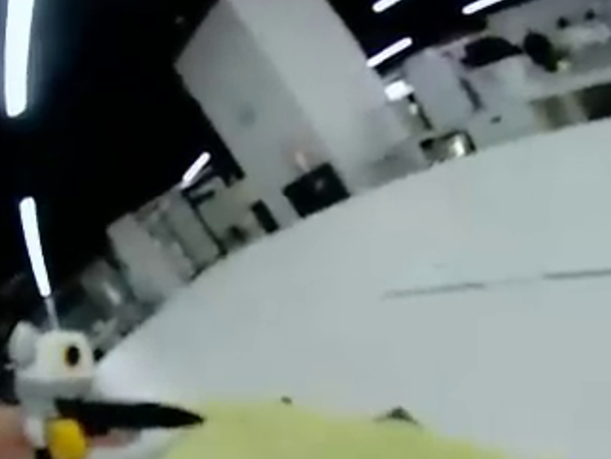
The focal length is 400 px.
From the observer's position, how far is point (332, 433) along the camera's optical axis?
22.3 centimetres

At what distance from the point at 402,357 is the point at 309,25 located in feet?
10.867

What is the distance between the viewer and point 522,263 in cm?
30.1

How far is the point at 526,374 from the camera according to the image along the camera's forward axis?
0.605 feet

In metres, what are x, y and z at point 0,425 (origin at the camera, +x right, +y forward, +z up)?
(-0.306, 0.273, -0.156)

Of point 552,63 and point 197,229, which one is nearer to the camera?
point 552,63

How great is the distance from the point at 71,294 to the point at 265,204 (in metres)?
3.609

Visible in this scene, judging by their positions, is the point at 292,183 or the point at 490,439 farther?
the point at 292,183

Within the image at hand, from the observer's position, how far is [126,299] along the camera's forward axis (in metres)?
5.482

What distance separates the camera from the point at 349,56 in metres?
3.186

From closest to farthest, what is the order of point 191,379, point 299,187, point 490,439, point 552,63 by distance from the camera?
1. point 490,439
2. point 191,379
3. point 299,187
4. point 552,63

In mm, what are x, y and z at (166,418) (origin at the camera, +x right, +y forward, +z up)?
(-139, 339, -173)

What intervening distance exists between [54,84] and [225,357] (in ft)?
11.934

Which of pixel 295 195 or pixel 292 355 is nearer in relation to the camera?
pixel 292 355

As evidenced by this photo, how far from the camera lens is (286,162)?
10.253 feet

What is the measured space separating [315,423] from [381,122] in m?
2.557

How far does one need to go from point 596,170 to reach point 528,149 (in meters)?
0.296

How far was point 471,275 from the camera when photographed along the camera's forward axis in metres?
0.333

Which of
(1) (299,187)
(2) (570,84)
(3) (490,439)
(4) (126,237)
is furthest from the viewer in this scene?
(4) (126,237)

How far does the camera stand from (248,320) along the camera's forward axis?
0.611m

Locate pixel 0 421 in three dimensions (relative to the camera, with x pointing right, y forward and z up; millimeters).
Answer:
(-305, 274, -153)

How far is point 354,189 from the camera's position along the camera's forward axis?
9.327 ft

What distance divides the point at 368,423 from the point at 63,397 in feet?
0.950
